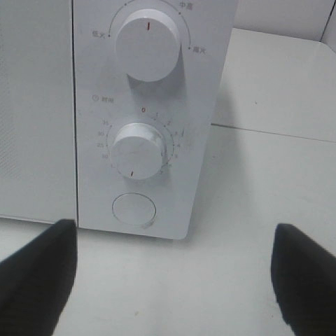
The side-to-side move that centers the gripper on the round door button at (134, 208) is 3.2 cm left.
Seen from the camera, the round door button at (134, 208) lies at a depth of 28.0 cm.
